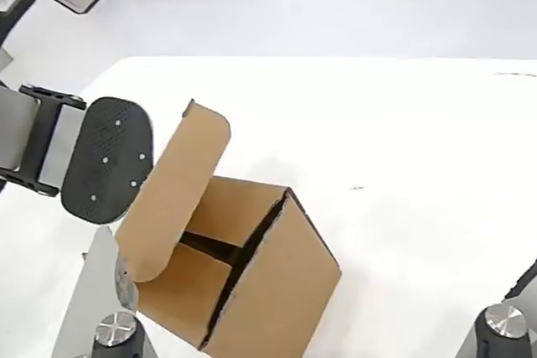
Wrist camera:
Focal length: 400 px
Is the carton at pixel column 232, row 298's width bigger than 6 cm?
Yep.
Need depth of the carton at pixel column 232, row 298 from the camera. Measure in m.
0.182
